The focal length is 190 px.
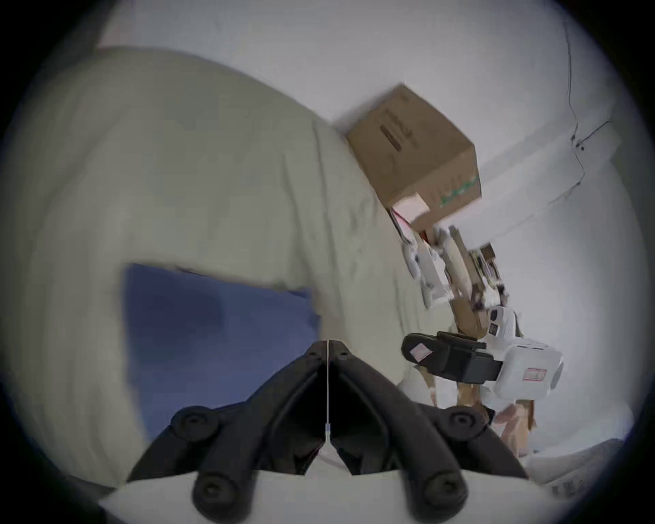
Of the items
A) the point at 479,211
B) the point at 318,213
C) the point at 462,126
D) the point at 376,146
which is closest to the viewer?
the point at 318,213

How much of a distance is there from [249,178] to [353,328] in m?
0.321

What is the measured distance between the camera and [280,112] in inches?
21.34

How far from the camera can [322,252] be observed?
35.8 cm

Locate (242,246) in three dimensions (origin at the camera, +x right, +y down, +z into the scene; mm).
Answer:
(-114, -21, 243)

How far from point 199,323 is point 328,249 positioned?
26.4 cm

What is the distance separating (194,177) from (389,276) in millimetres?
503

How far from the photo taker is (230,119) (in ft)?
1.090

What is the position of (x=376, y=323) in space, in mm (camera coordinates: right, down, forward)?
(100, 125, 381)

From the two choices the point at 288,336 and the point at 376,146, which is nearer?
the point at 288,336

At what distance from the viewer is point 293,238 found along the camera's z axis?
31.9cm

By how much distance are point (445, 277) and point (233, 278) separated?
3.166ft

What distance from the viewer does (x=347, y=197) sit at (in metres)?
0.564

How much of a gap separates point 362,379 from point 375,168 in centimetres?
96.5

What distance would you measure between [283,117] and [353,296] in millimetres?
615

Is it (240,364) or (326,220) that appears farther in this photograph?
(326,220)

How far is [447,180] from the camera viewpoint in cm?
72.6

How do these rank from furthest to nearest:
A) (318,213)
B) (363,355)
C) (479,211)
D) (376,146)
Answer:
1. (479,211)
2. (376,146)
3. (318,213)
4. (363,355)

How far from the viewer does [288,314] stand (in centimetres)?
23.6

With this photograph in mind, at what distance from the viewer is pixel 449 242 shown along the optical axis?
1.102m

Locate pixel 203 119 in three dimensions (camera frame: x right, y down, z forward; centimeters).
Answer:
(-25.5, -29.5, 27.3)

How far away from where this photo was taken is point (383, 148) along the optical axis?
2.741 ft
